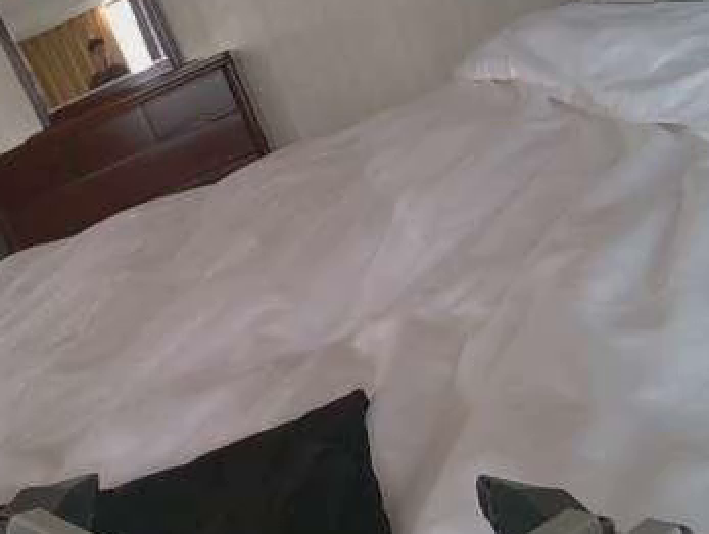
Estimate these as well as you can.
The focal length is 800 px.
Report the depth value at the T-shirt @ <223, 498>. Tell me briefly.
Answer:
The T-shirt @ <223, 498> sits 16.0 inches from the camera.
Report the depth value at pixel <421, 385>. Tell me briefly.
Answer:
Pixel <421, 385> sits 19.0 inches from the camera.
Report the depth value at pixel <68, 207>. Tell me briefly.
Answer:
Pixel <68, 207> sits 126.1 inches from the camera.
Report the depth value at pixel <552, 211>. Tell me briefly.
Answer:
Pixel <552, 211> sits 25.8 inches from the camera.
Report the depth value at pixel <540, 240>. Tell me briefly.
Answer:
Pixel <540, 240> sits 23.8 inches from the camera.
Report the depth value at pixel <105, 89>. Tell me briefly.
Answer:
Pixel <105, 89> sits 138.7 inches from the camera.
